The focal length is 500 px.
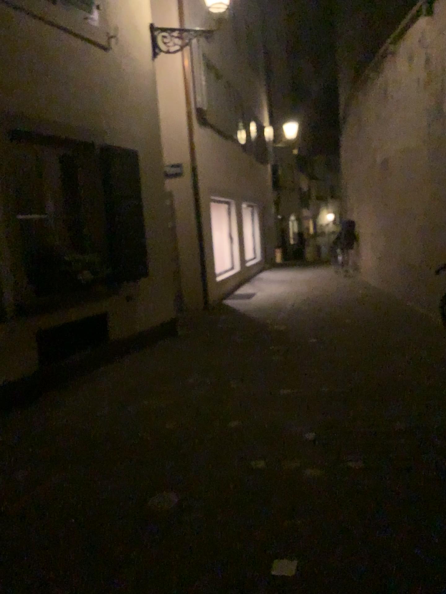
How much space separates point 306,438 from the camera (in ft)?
11.4

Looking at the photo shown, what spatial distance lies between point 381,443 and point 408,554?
1.08 m

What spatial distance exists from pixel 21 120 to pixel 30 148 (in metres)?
0.25

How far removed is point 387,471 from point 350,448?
361 mm

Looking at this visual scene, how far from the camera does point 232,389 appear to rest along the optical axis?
462cm

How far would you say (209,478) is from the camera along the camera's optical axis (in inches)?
121

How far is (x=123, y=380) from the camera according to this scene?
4938 mm

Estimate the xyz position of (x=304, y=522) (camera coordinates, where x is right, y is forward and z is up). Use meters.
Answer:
(0.41, 2.52, -1.16)

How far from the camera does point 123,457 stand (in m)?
3.38

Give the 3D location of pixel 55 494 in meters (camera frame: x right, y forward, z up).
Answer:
(-0.97, 2.94, -1.19)

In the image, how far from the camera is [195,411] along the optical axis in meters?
4.17

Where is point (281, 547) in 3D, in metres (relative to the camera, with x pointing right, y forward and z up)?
(0.27, 2.33, -1.20)

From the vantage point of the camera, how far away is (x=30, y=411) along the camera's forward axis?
4.23 metres

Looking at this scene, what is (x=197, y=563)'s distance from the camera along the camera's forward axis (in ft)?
7.54

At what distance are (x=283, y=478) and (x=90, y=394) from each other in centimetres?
224

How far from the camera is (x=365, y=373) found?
4.68m
